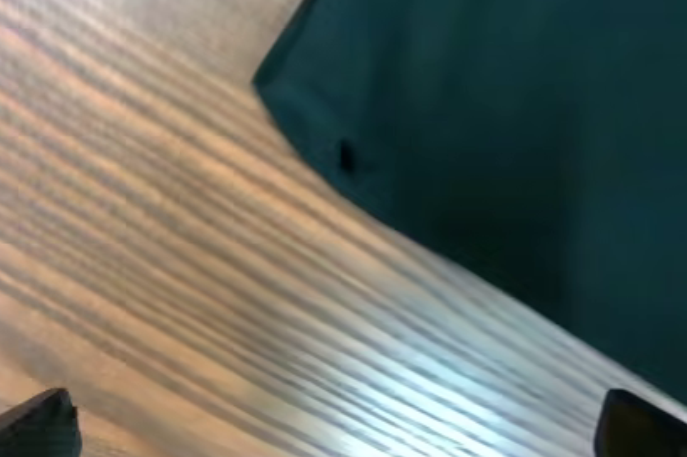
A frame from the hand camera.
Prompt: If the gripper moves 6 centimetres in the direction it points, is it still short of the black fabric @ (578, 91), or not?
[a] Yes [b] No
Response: a

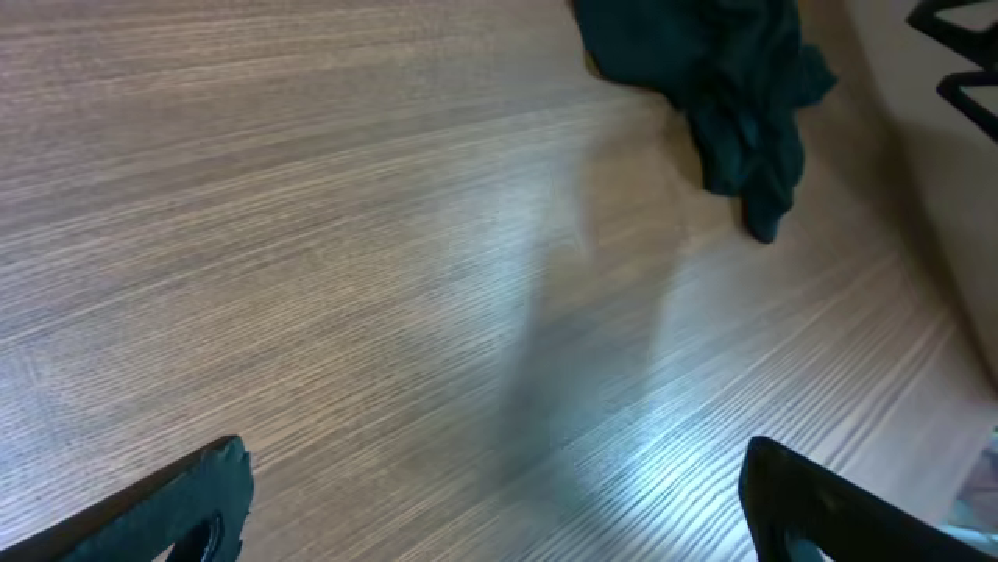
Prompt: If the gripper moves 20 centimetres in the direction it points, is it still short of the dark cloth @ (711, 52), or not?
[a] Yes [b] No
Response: a

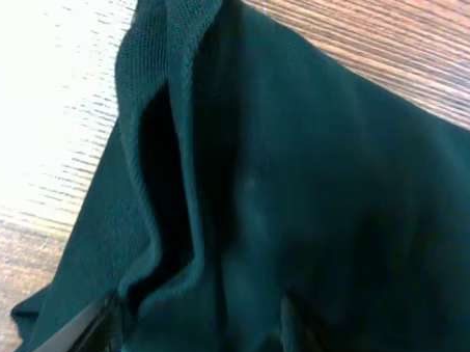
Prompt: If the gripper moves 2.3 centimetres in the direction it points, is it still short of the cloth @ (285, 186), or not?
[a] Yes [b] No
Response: a

